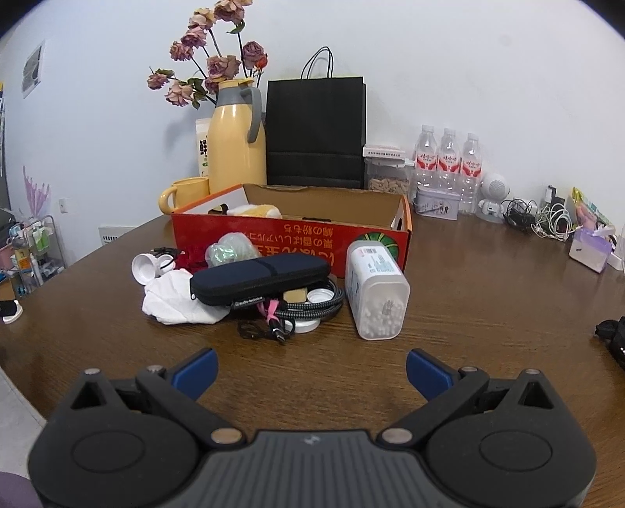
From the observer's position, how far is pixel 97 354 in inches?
8.73

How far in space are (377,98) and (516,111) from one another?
1.339 feet

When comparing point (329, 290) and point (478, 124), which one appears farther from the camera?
point (478, 124)

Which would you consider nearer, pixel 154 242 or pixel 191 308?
pixel 191 308

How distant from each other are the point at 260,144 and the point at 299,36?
0.406 meters

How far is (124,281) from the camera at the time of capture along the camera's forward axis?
35.0 cm

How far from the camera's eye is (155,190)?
97.2 cm

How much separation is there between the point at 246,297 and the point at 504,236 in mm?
591

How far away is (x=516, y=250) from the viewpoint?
1.600ft

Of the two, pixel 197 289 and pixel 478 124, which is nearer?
pixel 197 289

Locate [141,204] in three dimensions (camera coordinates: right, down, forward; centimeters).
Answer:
(-70.4, -31.9, 101.6)

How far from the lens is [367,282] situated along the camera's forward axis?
0.769 feet

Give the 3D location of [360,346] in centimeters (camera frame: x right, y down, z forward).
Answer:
(4.2, 5.7, 25.1)

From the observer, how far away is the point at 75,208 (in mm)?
1143

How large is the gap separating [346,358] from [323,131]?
23.36 inches

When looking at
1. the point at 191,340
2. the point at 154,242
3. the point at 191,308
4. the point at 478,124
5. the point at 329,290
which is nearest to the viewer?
the point at 191,340

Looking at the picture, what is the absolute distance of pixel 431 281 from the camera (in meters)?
0.360

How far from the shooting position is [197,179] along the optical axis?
0.680 metres

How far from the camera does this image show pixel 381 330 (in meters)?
0.253

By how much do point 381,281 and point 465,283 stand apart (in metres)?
0.194

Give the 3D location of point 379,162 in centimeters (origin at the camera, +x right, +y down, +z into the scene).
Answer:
(15.0, -27.3, 61.6)

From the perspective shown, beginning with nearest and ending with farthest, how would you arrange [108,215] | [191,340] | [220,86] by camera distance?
[191,340] < [220,86] < [108,215]

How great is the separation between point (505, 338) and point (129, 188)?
4.275 ft
